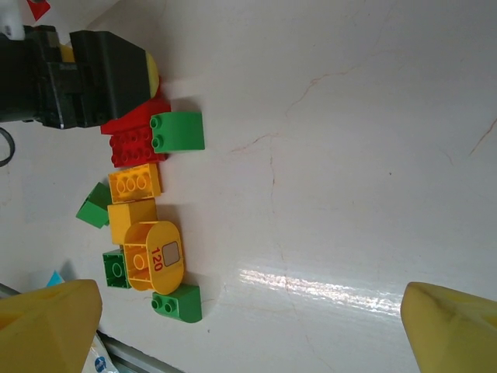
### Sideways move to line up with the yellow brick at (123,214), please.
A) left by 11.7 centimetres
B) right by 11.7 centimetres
A)

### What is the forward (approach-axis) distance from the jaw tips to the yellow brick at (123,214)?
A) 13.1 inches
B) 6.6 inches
B)

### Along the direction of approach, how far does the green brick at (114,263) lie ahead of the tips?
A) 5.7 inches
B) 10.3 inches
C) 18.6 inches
A)

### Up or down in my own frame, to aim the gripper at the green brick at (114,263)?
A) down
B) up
A)

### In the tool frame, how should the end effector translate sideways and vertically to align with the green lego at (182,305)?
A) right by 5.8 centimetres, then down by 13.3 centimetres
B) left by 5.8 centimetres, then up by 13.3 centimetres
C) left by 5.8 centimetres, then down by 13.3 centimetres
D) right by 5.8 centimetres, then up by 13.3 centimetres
C)

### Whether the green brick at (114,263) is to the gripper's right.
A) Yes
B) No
B)

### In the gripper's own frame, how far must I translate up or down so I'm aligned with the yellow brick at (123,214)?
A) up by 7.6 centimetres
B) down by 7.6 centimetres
B)

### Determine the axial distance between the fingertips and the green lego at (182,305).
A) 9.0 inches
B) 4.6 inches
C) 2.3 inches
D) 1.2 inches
B)

